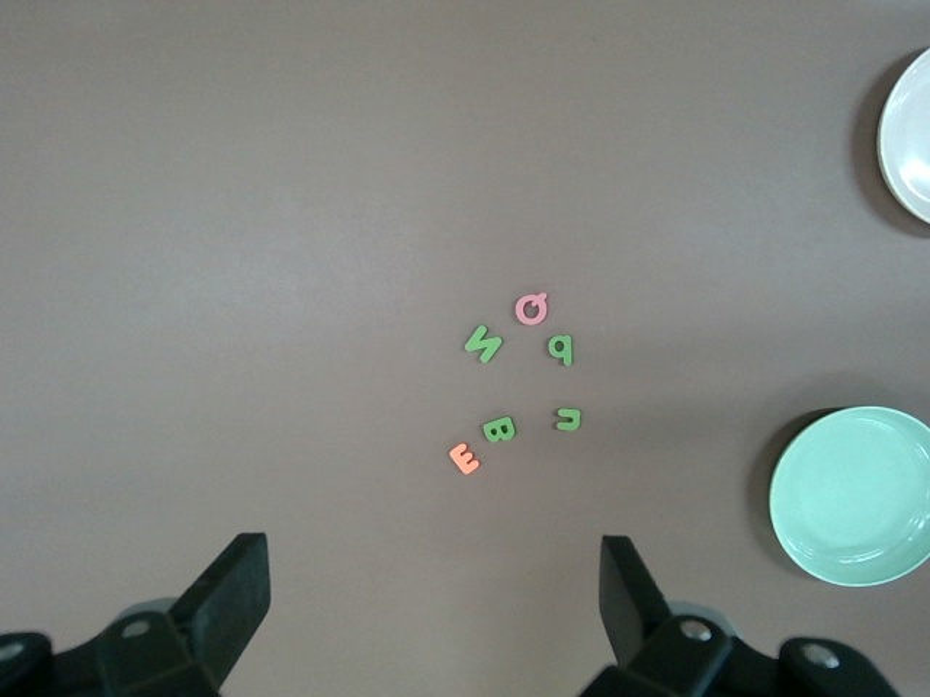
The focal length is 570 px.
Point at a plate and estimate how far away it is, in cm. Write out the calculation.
Pixel: (850, 479)
Edge pixels: (850, 408), (850, 585)
Size in the image = 585 − 408 = 177 px
Actual size ≈ 19.5 cm
Distance = focal length × actual size / size in the image = 570 × 19.5 / 177 = 62.8 cm
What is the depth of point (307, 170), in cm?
59.8
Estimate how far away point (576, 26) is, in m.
0.583
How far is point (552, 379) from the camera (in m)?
0.615
